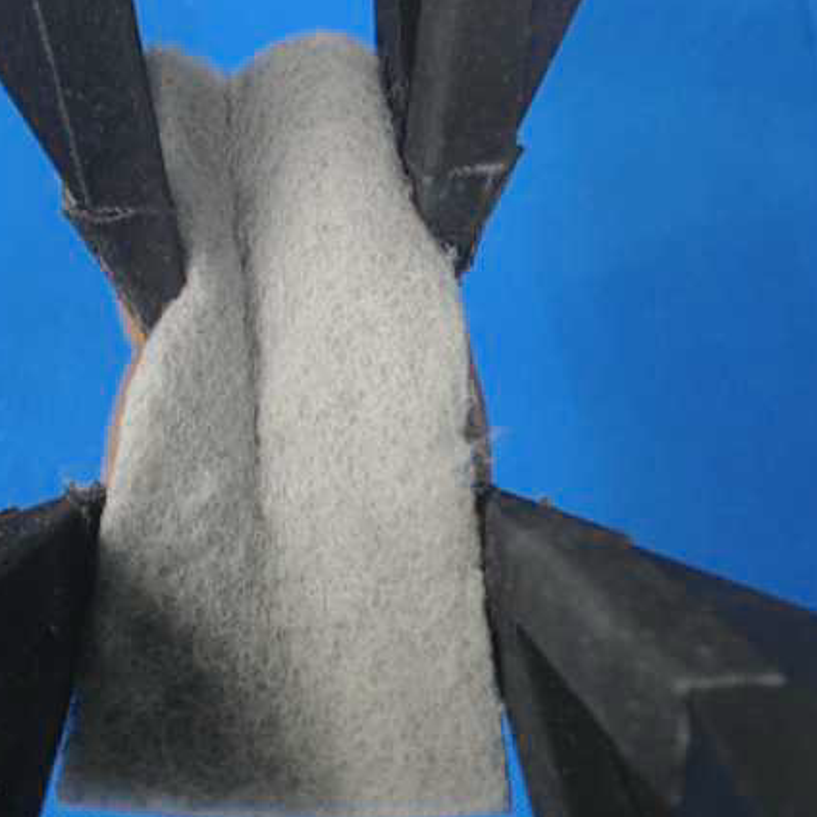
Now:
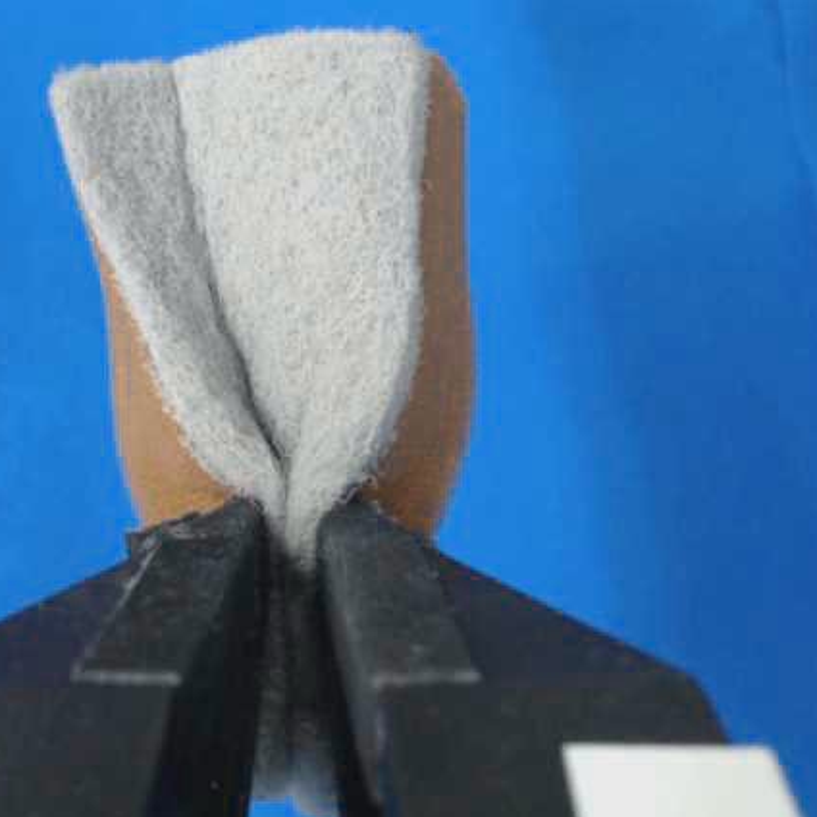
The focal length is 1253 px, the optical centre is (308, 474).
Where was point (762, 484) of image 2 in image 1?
[811, 492]
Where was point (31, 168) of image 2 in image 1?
[21, 192]
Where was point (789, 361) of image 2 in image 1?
out of view
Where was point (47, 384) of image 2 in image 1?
[45, 421]
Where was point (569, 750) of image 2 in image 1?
on the gripper
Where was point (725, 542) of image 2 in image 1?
[774, 557]
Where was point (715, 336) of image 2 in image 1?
[754, 334]
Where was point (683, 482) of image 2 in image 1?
[726, 494]
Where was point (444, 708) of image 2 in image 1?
on the gripper
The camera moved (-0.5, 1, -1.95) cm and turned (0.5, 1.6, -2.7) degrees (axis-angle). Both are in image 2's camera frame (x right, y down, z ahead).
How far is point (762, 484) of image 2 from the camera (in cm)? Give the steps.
In image 1: (811, 492)
Lens distortion: small
With the camera's turn undone = (811, 492) rotated by (-0.5, -1.6, 2.7) degrees = (769, 525)
Disparity in y = 525 - 484 = 41 px
Pixels from centre = 525 - 474 = 51 px
Depth = (focal length × move down - pixels from centre × move ahead) / disparity = (1253 × 1 - 51 × (-1.95)) / 41 = (1253 - (-99.45)) / 41 = 1352.45 / 41 = 33.0 cm
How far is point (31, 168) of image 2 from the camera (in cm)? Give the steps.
In image 1: (21, 192)
Lens distortion: small
With the camera's turn undone = (21, 192) rotated by (-0.5, -1.6, 2.7) degrees = (-2, 188)
Disparity in x = -2 - 31 = -33 px
Pixels from centre = -2 - 308 = -310 px
Depth = (focal length × move right - pixels from centre × move ahead) / disparity = (1253 × (-0.5) - (-310) × (-1.95)) / (-33) = (-626.5 - 604.5) / (-33) = -1231 / (-33) = 37.3 cm
